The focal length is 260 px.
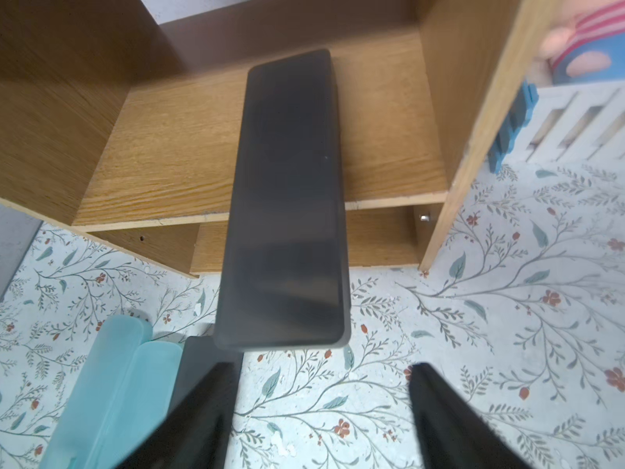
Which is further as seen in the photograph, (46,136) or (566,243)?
(566,243)

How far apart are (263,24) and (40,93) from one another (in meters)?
0.206

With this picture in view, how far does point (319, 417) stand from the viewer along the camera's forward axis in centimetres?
28.5

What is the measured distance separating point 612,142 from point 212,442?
0.444m

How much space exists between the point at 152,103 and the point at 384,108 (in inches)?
9.28

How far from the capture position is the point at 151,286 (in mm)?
413

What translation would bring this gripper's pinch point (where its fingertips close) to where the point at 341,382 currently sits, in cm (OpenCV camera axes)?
(2.9, 10.4, 19.7)

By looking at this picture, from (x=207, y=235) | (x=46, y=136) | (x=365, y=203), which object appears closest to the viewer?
(x=365, y=203)

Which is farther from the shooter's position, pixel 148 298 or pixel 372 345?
pixel 148 298

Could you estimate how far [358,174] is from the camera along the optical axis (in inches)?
7.14

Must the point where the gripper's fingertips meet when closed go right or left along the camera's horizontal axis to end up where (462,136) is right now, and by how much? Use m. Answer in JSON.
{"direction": "right", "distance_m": 0.072}

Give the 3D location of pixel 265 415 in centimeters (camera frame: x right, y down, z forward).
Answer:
(-5.3, 19.0, 30.1)

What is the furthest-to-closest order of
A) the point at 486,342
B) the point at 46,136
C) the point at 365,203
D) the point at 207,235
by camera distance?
the point at 207,235, the point at 486,342, the point at 46,136, the point at 365,203

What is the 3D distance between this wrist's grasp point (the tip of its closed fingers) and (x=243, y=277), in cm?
7.2

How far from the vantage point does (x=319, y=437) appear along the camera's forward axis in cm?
27.9

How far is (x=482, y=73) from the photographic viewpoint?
0.336 feet

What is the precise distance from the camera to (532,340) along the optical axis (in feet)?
0.859

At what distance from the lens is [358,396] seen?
0.284 meters

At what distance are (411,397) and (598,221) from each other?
34.4cm

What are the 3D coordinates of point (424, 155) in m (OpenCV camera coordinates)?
(0.075, -0.050, 0.172)

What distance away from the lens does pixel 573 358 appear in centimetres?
24.8

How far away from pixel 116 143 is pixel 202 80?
10.3 cm

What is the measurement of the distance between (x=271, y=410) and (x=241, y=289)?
22.1 centimetres

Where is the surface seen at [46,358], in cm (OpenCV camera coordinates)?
(-40.1, 17.5, 41.3)

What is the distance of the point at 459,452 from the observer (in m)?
0.070

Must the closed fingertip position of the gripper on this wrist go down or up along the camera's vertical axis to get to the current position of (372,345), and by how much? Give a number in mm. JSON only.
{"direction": "down", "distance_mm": 68}
